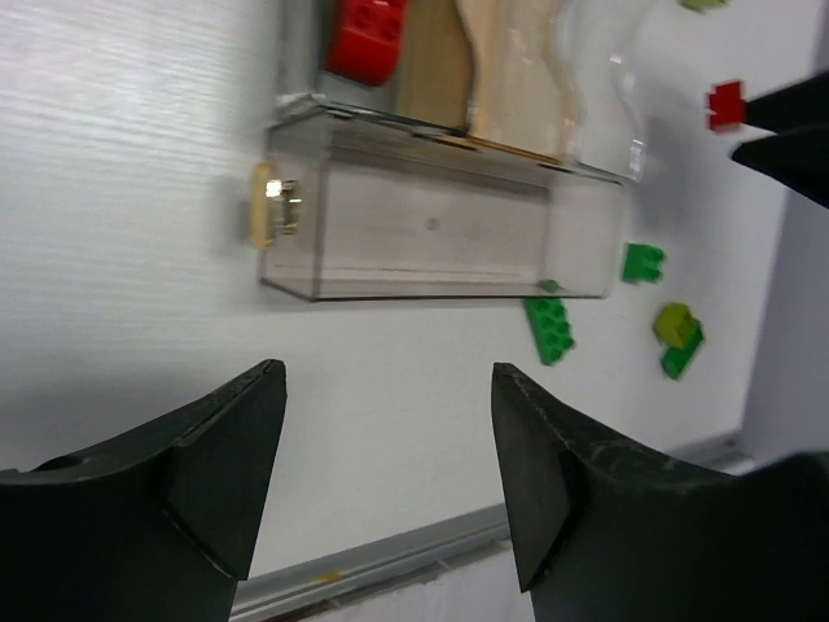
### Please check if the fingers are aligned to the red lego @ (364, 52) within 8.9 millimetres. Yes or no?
No.

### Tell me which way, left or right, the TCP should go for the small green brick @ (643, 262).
Right.

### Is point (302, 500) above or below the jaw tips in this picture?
Below.

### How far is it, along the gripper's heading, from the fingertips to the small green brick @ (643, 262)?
238 millimetres.

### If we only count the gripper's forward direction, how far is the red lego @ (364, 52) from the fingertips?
177 millimetres.

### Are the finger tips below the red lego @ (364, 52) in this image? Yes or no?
Yes.

